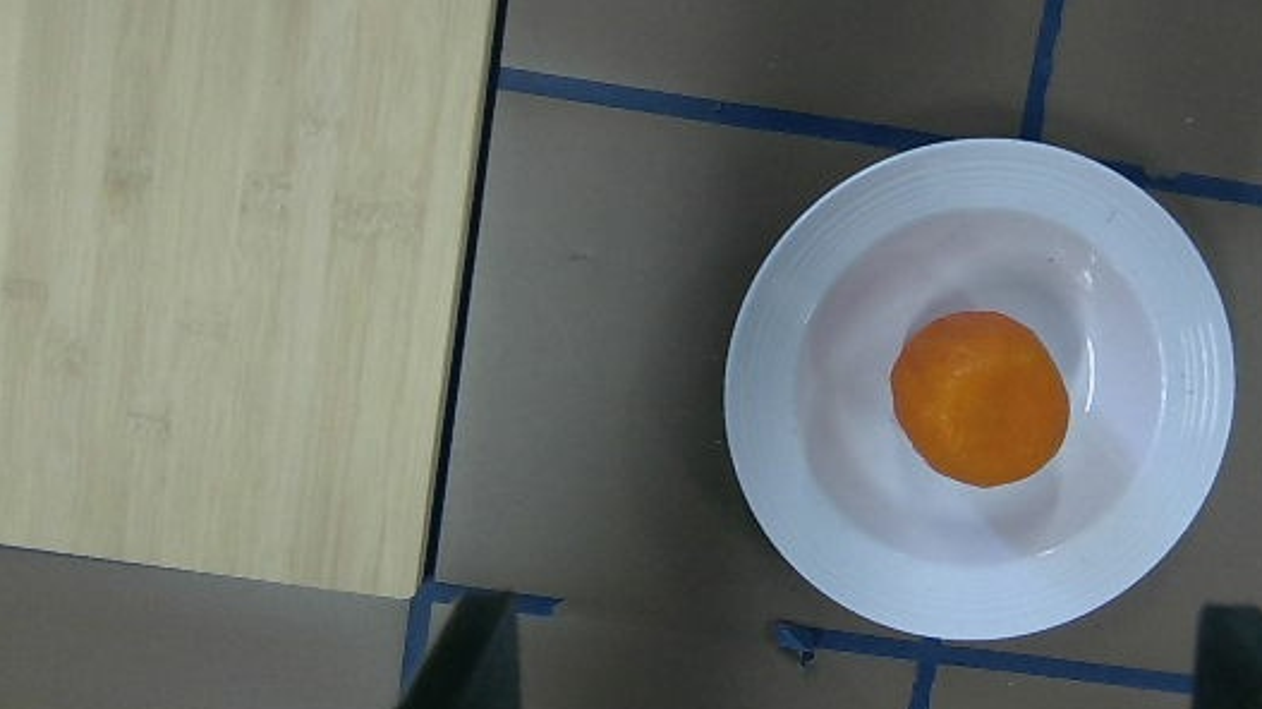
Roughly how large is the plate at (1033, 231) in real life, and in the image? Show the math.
Physical size ≈ 22.2 cm
Edges: (726, 389), (1232, 389)
Size in the image = 1232 - 726 = 506 px
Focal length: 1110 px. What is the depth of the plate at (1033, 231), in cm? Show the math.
Distance = focal length · physical size / size in the image = 1110 · 22.2 / 506 = 48.7 cm
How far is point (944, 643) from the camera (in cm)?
53.6
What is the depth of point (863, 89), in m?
0.49
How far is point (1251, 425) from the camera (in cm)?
52.7
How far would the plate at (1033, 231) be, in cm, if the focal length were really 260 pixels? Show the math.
Distance = focal length · physical size / size in the image = 260 · 22.2 / 506 = 11.4 cm
